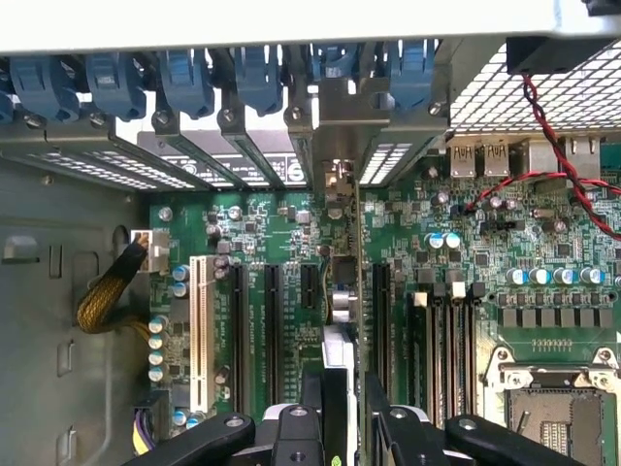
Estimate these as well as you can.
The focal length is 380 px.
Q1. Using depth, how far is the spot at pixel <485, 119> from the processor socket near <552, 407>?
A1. 16.4 centimeters.

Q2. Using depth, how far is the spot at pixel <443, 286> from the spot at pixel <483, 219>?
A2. 4.9 centimeters.

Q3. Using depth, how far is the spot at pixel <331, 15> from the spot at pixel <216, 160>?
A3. 9.8 centimeters.

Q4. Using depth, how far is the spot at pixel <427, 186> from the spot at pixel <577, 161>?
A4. 7.3 centimeters.

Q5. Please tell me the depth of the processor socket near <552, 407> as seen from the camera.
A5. 21.1 centimeters.

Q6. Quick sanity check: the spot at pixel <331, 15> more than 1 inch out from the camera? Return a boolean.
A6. True

